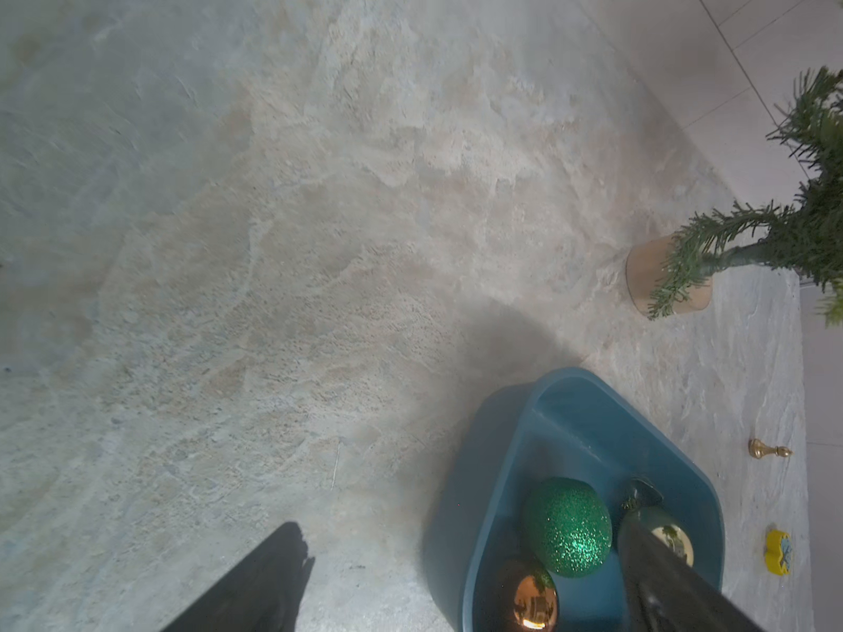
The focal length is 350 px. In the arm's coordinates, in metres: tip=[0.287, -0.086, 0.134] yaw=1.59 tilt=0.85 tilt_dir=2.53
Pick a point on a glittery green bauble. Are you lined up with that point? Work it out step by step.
Glittery green bauble: pixel (565, 516)
Where the gripper would land if lowered straight down: (341, 465)
Gap right in the image ≈ 0.126 m
Gap up in the image ≈ -0.035 m
Image right, in the arm's axes = (cos(yaw), sin(yaw)) = (cos(1.59), sin(1.59)) = (-0.019, 1.000)
Image up, in the arm's axes = (-sin(yaw), cos(yaw)) = (-1.000, -0.019)
Move = gap right * image right + gap up * image up = 0.126 * (-0.019, 1.000) + (-0.035) * (-1.000, -0.019) = (0.033, 0.127) m
Target = tip + move = (0.287, -0.086) + (0.033, 0.127) = (0.320, 0.041) m
Distance to move = sqrt(0.033^2 + 0.127^2) = 0.131 m
Lined up (within 0.02 m)? 0.131 >= 0.02, so no
